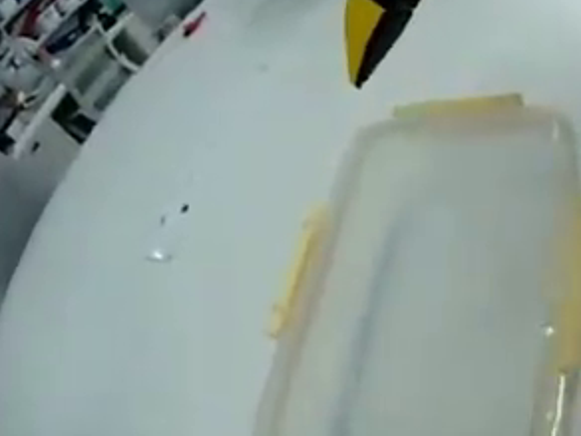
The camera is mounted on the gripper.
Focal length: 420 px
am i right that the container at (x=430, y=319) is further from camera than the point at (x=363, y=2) yep
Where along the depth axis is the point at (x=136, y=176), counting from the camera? 54 centimeters
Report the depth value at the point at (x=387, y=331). 21 centimeters
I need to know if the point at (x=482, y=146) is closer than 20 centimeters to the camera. nope
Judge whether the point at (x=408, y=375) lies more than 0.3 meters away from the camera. nope
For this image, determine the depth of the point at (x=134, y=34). 270 centimeters
